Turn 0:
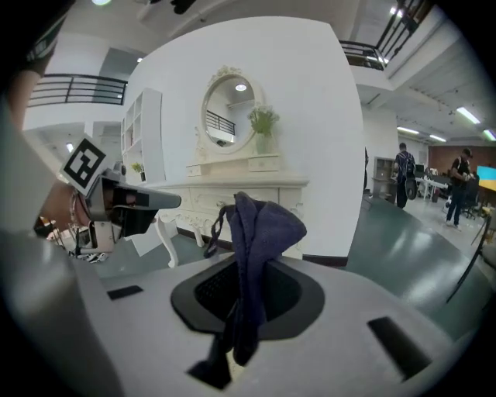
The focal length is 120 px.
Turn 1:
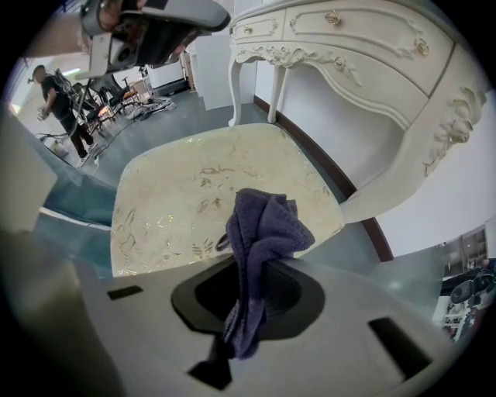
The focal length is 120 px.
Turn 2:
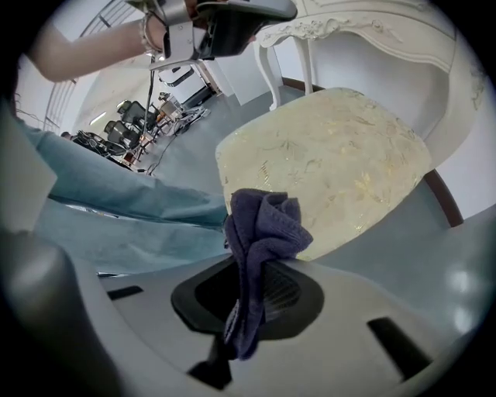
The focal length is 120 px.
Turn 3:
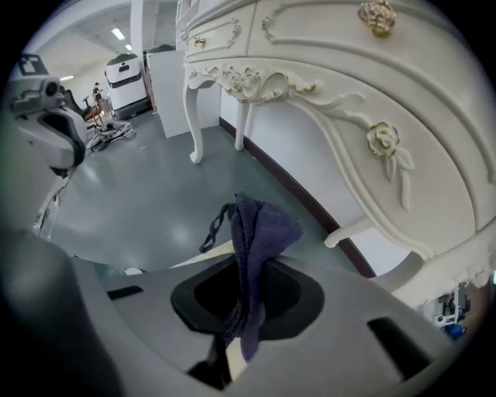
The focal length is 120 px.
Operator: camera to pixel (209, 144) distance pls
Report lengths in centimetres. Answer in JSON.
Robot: {"value_cm": 95.9}
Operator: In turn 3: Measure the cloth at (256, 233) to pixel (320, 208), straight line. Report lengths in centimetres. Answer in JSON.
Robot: {"value_cm": 66.9}
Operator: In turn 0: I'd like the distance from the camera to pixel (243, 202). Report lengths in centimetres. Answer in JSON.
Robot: {"value_cm": 10.3}
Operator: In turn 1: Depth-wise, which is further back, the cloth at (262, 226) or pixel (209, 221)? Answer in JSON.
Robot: {"value": "pixel (209, 221)"}
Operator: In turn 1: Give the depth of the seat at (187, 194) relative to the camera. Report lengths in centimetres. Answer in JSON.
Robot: {"value_cm": 13.2}
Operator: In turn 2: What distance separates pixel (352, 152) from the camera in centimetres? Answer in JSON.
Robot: {"value_cm": 10.5}
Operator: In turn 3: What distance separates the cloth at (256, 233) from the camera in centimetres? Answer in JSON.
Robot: {"value_cm": 9.9}
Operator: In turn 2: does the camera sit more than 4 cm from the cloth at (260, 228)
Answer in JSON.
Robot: {"value": true}
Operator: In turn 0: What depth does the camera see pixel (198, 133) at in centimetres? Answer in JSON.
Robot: {"value_cm": 88.3}
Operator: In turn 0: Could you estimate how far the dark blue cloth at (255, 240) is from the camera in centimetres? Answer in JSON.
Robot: {"value_cm": 9.2}
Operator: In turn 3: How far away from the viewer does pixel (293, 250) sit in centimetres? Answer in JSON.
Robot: {"value_cm": 56.7}
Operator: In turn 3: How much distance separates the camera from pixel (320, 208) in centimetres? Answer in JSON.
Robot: {"value_cm": 61.9}
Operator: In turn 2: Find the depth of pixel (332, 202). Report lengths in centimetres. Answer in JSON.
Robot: {"value_cm": 9.8}
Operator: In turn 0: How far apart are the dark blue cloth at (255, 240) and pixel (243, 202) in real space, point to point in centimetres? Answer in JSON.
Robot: {"value_cm": 3.4}
